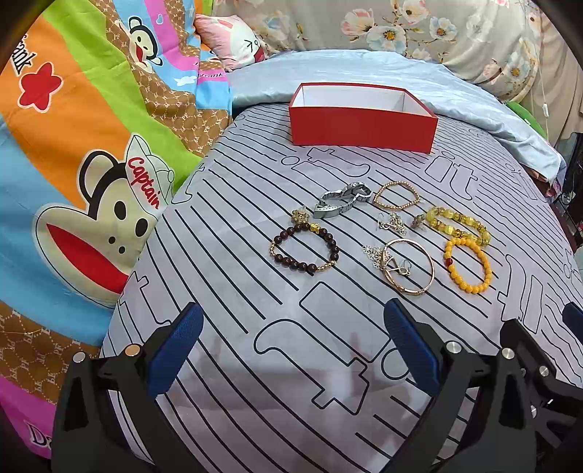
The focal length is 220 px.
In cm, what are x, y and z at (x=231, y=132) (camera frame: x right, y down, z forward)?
(-11.7, -20.0, 38.9)

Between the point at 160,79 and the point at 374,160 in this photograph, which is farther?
the point at 160,79

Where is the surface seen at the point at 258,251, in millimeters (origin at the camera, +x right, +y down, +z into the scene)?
(-32, 15, 214)

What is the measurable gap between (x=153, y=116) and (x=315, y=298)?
0.433 metres

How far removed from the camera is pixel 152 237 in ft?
0.788

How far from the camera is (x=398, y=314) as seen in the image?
94 millimetres

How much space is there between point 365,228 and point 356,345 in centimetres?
11.7

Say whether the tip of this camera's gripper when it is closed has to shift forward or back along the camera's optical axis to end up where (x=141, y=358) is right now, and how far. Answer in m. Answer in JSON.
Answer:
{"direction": "back", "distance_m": 0.072}

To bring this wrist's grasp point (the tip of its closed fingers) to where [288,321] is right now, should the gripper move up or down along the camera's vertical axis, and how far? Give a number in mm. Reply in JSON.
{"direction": "down", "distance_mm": 32}

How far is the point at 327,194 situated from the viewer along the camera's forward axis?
244mm

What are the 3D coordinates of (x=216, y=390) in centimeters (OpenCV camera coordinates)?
(-5.6, 11.6, 13.3)

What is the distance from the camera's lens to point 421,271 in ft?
0.596

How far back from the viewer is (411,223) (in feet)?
0.718

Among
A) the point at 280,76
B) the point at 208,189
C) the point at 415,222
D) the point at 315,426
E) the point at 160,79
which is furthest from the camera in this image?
the point at 280,76

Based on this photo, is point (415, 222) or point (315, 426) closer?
point (315, 426)

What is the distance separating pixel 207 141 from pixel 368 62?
85.6 centimetres

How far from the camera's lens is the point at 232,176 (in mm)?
292

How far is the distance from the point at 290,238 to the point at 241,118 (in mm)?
357

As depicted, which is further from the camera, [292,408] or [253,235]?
[253,235]

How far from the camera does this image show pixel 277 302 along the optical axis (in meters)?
0.180

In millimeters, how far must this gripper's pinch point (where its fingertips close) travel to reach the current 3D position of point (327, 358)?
63

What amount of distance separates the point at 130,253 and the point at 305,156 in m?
0.268

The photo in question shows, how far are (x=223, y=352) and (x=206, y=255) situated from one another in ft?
0.326

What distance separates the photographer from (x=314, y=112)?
28.3 centimetres

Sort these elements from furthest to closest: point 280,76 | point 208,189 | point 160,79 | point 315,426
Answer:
point 280,76 > point 160,79 > point 208,189 > point 315,426

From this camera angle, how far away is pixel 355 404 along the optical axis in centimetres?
12.0

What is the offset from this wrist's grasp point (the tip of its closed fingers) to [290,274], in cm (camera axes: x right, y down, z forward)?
(-0.1, -0.1, 6.5)
